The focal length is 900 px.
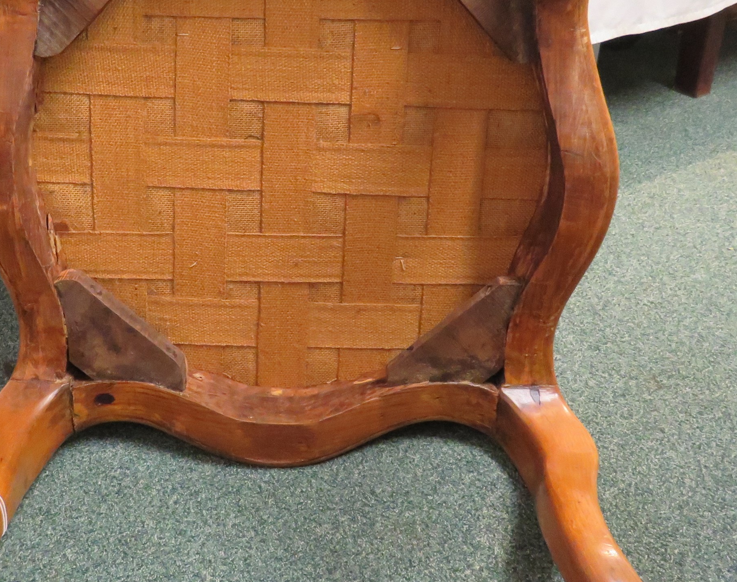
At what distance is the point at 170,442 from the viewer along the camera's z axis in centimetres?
89

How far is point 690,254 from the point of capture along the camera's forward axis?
1301 mm

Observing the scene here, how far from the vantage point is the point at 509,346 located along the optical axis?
0.84m

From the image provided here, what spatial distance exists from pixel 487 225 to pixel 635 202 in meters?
0.68

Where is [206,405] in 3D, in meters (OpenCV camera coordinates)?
(-0.15, 0.11, 0.83)

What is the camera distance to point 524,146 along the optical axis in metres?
0.79

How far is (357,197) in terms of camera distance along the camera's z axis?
0.80m

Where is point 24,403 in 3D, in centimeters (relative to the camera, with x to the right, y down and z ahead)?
(-31, 10, 79)

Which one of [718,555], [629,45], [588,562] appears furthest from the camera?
[629,45]

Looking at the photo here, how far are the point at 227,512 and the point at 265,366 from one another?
0.14m

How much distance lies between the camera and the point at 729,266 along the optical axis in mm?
1279

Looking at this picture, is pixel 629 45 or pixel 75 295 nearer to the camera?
pixel 75 295

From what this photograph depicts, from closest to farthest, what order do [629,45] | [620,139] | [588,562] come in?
[588,562] < [620,139] < [629,45]

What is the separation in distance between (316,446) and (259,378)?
0.08 m

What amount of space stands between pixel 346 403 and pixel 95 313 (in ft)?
0.80

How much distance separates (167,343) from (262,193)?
0.17 m

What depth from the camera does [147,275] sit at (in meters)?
0.81

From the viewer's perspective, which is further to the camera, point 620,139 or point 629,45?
point 629,45

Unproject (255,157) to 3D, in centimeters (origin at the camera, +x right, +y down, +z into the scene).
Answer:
(-10, -12, 77)

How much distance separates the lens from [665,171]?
151cm

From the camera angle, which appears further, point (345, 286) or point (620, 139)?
point (620, 139)

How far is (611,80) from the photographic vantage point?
71.8 inches

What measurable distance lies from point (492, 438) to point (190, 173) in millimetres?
394
